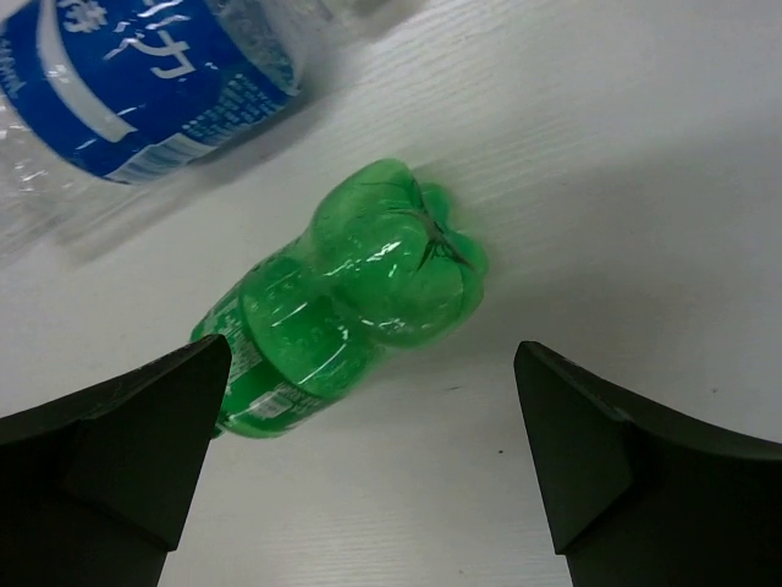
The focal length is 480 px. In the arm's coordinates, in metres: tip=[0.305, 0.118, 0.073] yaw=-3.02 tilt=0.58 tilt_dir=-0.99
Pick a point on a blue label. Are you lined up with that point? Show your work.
Blue label: at (135, 88)
Where the gripper would land: (377, 345)
Gap right in the image ≈ -0.069 m
Gap up in the image ≈ 0.077 m
Image right, in the arm's axes = (cos(yaw), sin(yaw)) = (cos(-3.02), sin(-3.02)) = (-0.993, -0.121)
Image up, in the arm's axes = (-sin(yaw), cos(yaw)) = (0.121, -0.993)
Move = gap right · image right + gap up · image up = -0.069 · (-0.993, -0.121) + 0.077 · (0.121, -0.993) = (0.078, -0.068) m
Goal = tip + move = (0.305, 0.118) + (0.078, -0.068) = (0.383, 0.050) m
Length of the move = √(0.078² + (-0.068)²) = 0.103 m
Lined up (within 0.02 m)? 0.103 ≥ 0.02, so no
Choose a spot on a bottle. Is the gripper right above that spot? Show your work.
Bottle: at (379, 278)
Where the gripper would land: (377, 345)
Gap right in the image ≈ 0.002 m
Gap up in the image ≈ 0.024 m
Image right, in the arm's axes = (cos(yaw), sin(yaw)) = (cos(-3.02), sin(-3.02)) = (-0.993, -0.121)
Image up, in the arm's axes = (-sin(yaw), cos(yaw)) = (0.121, -0.993)
Move = gap right · image right + gap up · image up = 0.002 · (-0.993, -0.121) + 0.024 · (0.121, -0.993) = (0.001, -0.024) m
Goal = tip + move = (0.305, 0.118) + (0.001, -0.024) = (0.306, 0.094) m
Length of the move = √(0.001² + (-0.024)²) = 0.024 m
Lined up (within 0.02 m)? 0.024 ≥ 0.02, so no
